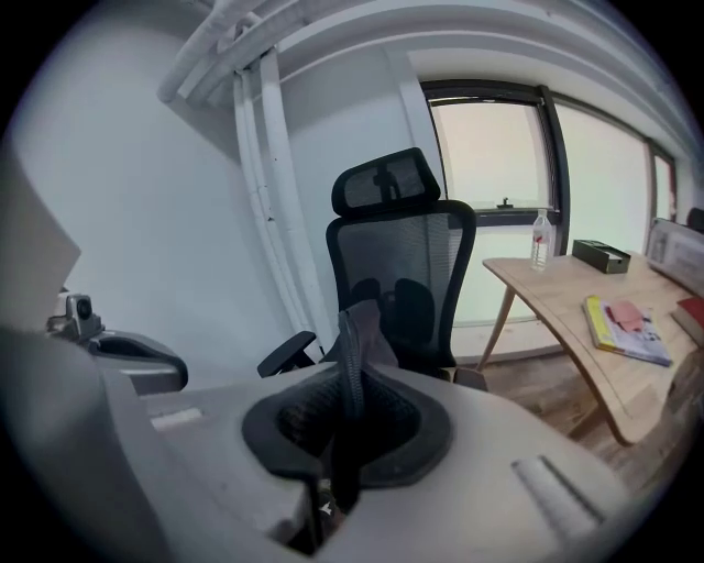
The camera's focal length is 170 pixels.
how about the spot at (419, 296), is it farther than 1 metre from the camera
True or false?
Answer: false
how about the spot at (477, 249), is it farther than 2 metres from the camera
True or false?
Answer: false
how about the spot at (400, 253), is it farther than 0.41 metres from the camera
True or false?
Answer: true
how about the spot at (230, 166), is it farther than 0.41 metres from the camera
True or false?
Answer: true
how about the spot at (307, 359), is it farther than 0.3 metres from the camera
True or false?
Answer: true
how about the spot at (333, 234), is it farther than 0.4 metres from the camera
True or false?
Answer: true
